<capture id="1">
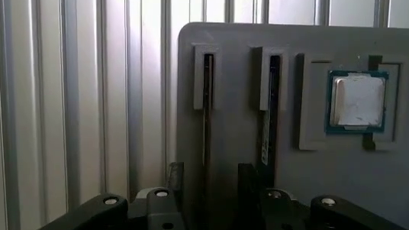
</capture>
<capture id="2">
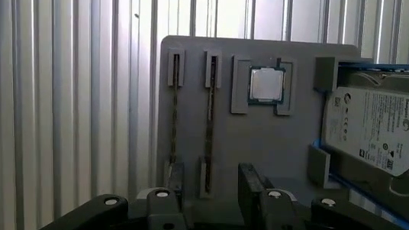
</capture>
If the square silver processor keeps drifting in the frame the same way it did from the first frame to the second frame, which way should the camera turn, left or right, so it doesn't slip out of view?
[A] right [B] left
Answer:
[B] left
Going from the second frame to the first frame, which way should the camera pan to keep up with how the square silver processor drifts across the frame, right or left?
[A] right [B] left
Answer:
[A] right
